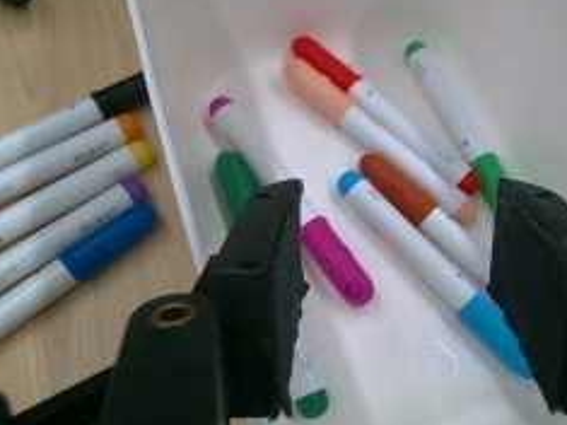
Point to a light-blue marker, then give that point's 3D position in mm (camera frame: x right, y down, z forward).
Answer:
(435,257), at (75, 22, 252)

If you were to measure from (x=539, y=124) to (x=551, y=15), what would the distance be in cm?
5.5

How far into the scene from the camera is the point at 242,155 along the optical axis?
281 mm

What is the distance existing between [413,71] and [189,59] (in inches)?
5.18

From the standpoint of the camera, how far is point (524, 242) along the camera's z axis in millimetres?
83

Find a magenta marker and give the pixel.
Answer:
[310, 230]

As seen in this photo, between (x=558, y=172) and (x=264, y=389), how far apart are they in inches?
9.01

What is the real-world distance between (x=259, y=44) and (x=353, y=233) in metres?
0.123

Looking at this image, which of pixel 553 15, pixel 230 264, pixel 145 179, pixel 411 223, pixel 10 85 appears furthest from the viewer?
pixel 10 85

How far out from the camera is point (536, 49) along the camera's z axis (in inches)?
9.42

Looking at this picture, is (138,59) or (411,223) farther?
(138,59)

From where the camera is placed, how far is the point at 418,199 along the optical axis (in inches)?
10.30

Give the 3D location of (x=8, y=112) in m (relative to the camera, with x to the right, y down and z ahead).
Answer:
(-0.147, -0.055, 0.303)

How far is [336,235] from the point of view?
0.843ft

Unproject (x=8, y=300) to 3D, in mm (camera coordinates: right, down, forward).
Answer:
(-118, 38, 248)

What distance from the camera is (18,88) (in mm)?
309

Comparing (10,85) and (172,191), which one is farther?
(10,85)

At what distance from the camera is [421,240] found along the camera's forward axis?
0.256 m

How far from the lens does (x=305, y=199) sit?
277mm
